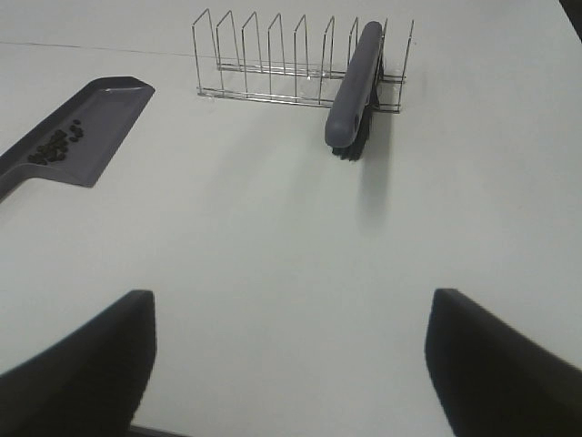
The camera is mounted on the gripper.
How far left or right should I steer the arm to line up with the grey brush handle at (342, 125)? From here, 5.1 centimeters right.
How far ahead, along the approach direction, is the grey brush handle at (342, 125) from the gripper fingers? 29.2 centimeters or so.
